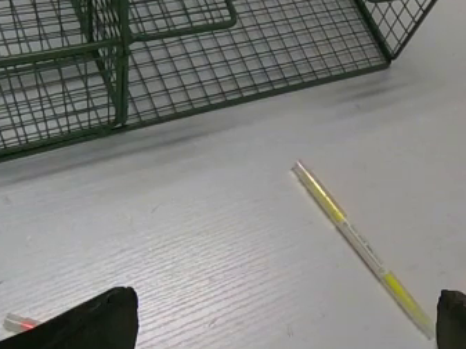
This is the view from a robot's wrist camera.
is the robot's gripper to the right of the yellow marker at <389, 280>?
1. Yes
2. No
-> 2. No
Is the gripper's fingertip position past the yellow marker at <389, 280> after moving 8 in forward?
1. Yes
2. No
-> 1. Yes
